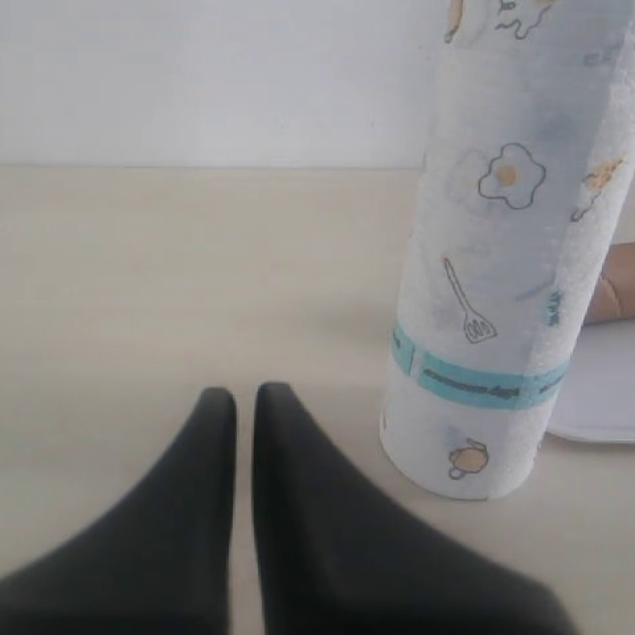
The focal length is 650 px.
1. Am I to the right of the cardboard tube at (634, 285), meaning I should slide left? Return a boolean.
false
2. I need the approach-axis distance from the fingertips to the cardboard tube at (634, 285). Spell it out.
three hundred six millimetres
